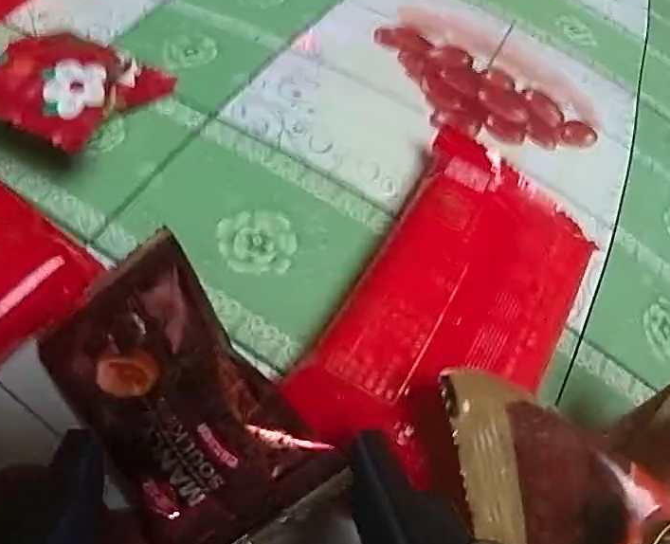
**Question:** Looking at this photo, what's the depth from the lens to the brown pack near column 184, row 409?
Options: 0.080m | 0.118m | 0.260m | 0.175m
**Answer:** 0.118m

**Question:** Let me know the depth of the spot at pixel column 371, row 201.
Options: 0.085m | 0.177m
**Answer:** 0.177m

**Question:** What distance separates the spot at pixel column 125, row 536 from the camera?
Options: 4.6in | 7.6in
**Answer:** 4.6in

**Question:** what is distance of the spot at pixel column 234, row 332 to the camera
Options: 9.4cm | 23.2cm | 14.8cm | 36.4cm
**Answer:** 14.8cm

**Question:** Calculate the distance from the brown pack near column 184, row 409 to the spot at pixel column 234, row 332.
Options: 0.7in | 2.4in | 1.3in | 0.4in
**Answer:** 1.3in

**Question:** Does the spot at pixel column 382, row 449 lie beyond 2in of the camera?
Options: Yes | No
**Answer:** Yes

